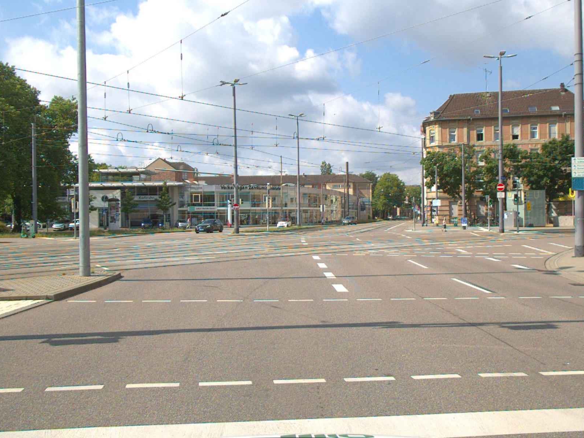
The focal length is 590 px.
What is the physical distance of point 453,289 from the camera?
13.6 m

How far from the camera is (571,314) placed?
33.0 feet

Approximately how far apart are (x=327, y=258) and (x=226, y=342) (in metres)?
14.9

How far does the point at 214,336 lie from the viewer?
25.9 ft

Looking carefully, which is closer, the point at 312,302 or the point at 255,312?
the point at 255,312

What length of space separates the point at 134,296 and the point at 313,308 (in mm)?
3873

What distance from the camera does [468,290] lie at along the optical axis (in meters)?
13.4

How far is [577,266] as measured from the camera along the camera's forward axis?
18974mm

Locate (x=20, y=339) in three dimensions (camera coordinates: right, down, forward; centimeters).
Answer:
(-351, 149, 765)

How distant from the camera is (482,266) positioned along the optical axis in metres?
19.5

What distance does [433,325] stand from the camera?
29.3 ft

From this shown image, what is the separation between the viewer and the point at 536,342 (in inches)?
300

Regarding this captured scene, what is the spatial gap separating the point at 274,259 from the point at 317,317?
12.0 m

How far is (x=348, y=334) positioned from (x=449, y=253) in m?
18.4

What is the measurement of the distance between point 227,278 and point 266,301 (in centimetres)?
440

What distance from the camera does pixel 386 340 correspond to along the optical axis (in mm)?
7719

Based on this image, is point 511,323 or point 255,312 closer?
point 511,323

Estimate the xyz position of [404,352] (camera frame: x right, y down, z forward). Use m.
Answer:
(1.35, 1.52, 7.06)

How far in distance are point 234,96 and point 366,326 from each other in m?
49.3

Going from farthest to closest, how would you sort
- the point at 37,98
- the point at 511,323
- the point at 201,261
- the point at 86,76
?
1. the point at 37,98
2. the point at 201,261
3. the point at 86,76
4. the point at 511,323

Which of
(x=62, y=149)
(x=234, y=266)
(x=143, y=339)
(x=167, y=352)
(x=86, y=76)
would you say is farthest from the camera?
(x=62, y=149)

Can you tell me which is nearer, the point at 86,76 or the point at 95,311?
the point at 95,311

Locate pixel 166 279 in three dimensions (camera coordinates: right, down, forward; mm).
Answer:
(-3243, 1490, 15335)
